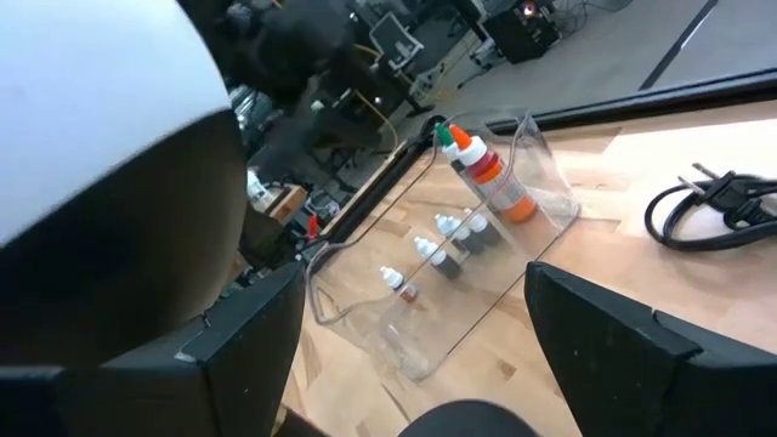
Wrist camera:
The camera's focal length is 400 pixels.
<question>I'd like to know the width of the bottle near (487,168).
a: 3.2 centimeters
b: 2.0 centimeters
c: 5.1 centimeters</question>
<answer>a</answer>
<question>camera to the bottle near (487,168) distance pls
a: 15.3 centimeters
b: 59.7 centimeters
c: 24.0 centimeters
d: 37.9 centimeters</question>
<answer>d</answer>
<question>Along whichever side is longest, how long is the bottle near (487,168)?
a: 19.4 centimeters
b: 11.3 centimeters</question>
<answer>b</answer>
